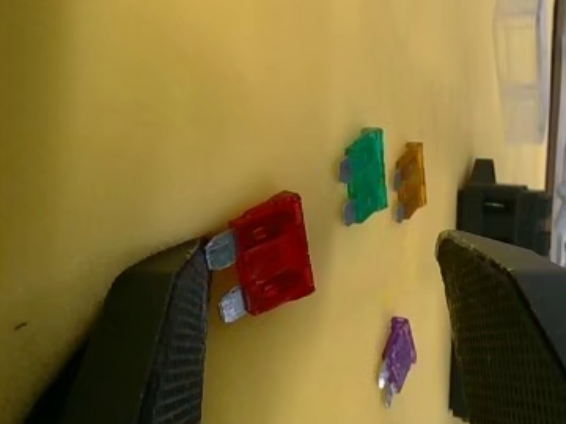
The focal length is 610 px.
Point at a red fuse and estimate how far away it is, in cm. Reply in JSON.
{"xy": [269, 255], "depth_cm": 10.0}
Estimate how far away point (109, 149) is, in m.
0.074
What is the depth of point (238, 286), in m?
0.100
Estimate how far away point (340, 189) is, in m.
0.137
